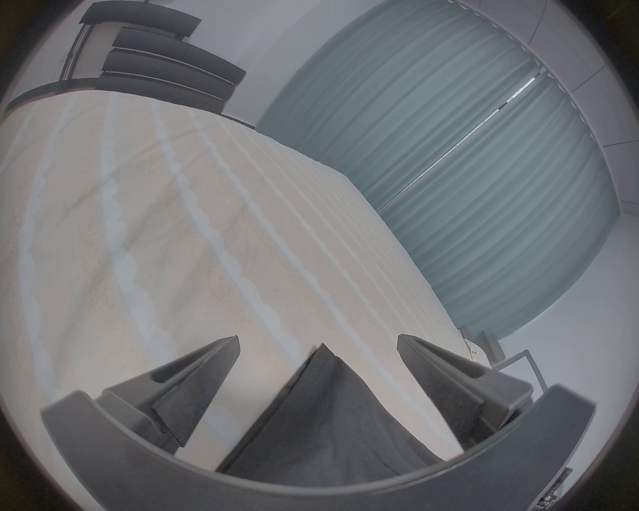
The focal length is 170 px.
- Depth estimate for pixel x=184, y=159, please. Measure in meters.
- 0.159 m
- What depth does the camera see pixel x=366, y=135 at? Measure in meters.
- 1.197 m
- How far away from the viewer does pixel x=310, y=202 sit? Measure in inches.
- 13.6 in
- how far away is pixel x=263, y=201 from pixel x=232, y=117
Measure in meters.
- 1.986 m
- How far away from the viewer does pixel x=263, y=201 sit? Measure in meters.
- 0.227 m
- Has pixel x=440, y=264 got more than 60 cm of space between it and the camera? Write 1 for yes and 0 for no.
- 1
